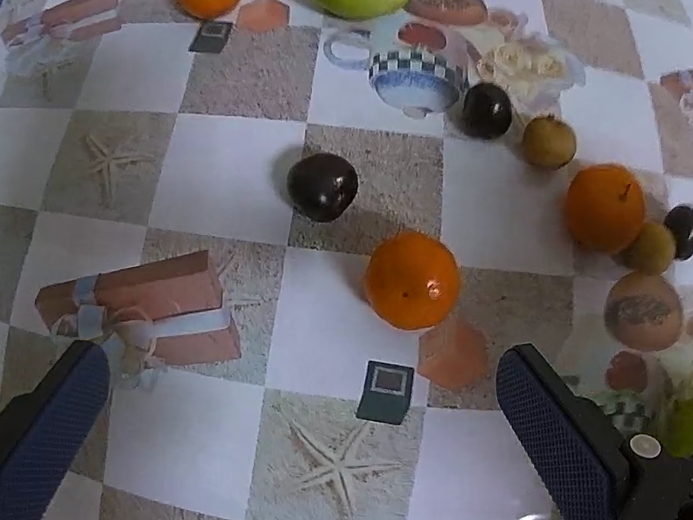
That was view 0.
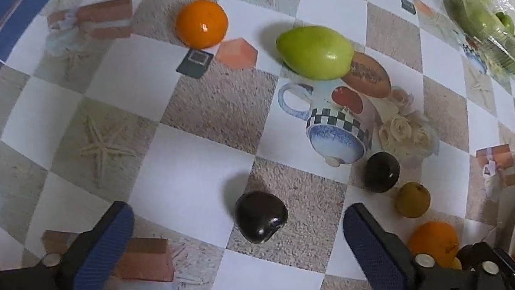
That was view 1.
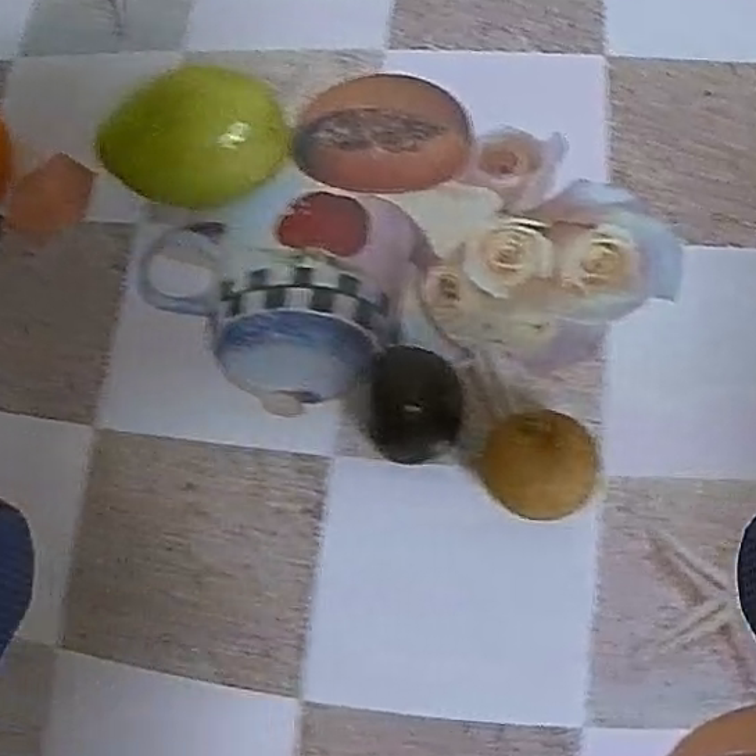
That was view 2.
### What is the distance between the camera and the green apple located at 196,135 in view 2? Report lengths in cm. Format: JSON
{"estimate_cm": 22.0}

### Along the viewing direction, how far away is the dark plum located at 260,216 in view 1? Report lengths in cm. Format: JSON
{"estimate_cm": 13.7}

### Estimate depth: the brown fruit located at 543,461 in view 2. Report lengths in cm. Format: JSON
{"estimate_cm": 18.2}

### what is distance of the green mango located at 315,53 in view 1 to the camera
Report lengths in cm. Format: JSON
{"estimate_cm": 16.6}

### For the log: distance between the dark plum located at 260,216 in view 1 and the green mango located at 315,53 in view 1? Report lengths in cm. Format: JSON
{"estimate_cm": 10.8}

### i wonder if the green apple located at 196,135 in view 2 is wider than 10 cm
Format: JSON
{"estimate": false}

